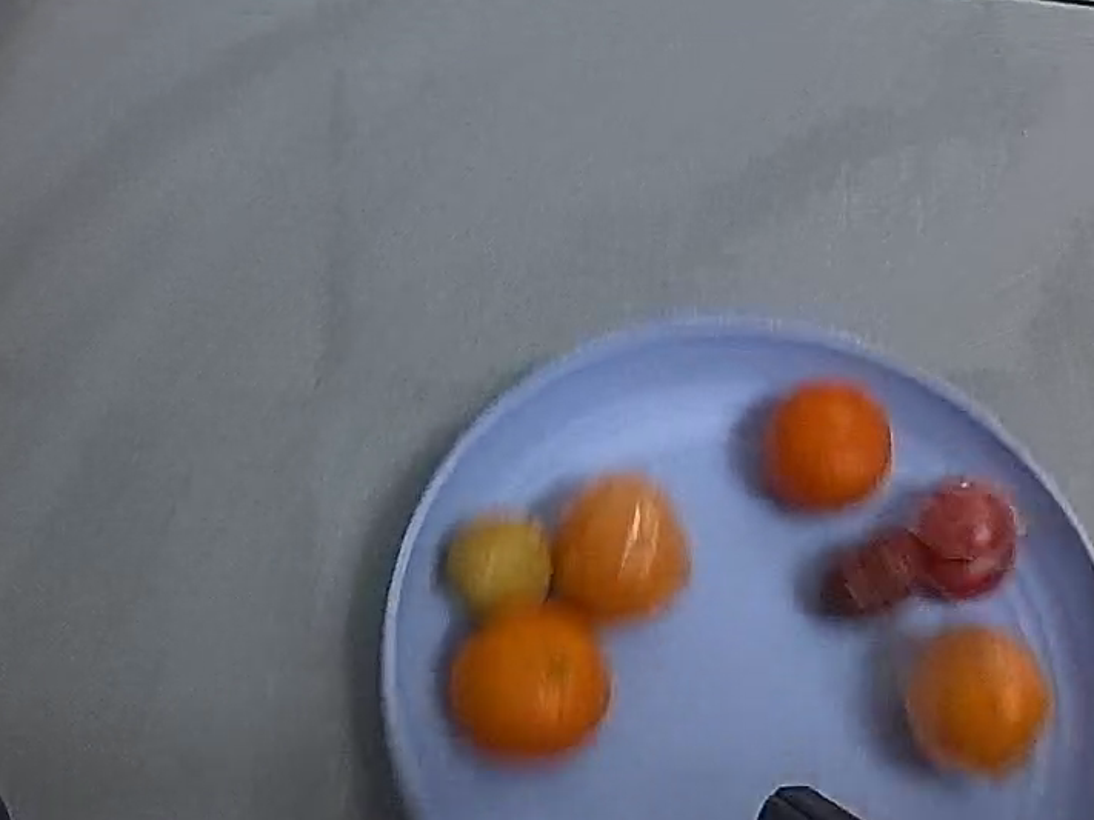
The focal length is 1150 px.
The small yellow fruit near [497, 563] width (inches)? 1.0
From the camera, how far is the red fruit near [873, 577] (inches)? 11.2
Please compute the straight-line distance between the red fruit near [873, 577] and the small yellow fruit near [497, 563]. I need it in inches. 4.0
